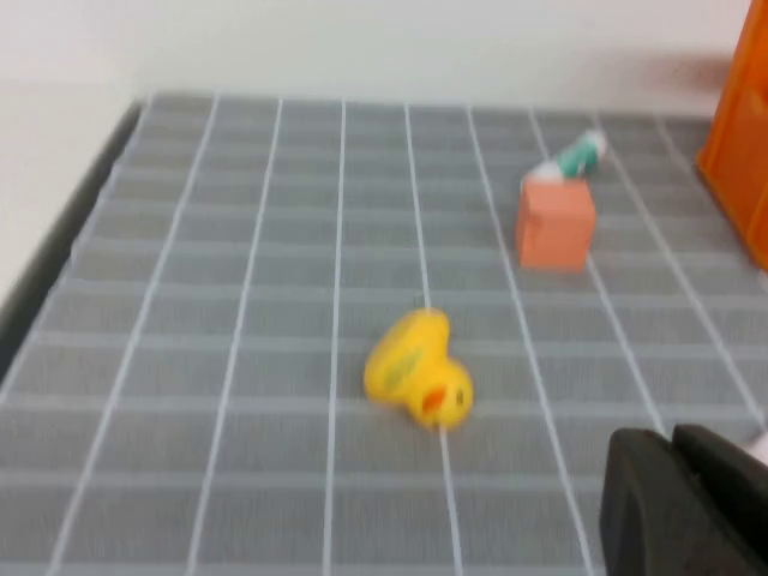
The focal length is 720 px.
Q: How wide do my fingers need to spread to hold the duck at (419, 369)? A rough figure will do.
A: ~42 mm
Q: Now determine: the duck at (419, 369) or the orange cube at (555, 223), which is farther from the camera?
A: The orange cube
